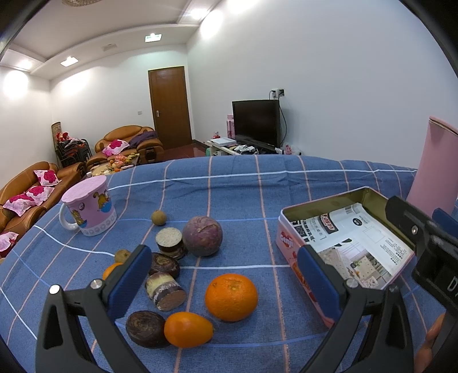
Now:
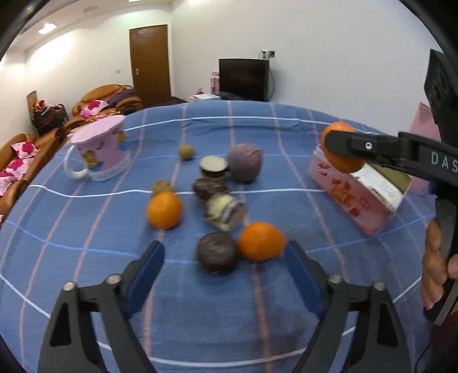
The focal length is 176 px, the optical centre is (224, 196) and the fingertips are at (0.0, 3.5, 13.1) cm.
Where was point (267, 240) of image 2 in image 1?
[189, 332]
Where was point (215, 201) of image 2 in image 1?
[152, 281]
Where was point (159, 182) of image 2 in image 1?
[120, 251]
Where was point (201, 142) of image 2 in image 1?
[178, 205]
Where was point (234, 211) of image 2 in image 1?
[165, 295]
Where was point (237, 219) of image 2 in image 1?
[172, 301]
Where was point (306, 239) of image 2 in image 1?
[250, 330]
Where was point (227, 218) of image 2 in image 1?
[156, 300]
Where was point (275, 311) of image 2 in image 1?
out of view
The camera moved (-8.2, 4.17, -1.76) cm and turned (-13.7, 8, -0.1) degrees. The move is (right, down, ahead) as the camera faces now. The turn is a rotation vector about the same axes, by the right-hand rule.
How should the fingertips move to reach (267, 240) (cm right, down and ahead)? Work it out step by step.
In image 1: (189, 332)
Lens distortion: too large to triangulate
Depth by eye ≈ 13.6 cm
Right of the camera ≈ 3.6 cm
Down from the camera ≈ 3.5 cm
Offset = (right, down, depth) - fingertips = (3.6, 3.5, 13.6) - (0.0, 3.5, 13.1) = (3.6, 0.0, 0.5) cm
Between the fingers? maybe
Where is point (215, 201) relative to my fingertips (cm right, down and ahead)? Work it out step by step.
In image 1: (152, 281)
Lens distortion: too large to triangulate
Depth by eye ≈ 16.6 cm
Right of the camera = (x - centre x) * depth / focal length = (215 - 224) * 16.6 / 176 = -0.8 cm
Down from the camera = (y - centre y) * depth / focal length = (201 - 196) * 16.6 / 176 = 0.5 cm
Offset = (right, down, depth) - fingertips = (-0.8, 0.5, 16.6) - (0.0, 3.5, 13.1) = (-0.8, -3.0, 3.5) cm
Between the fingers? no
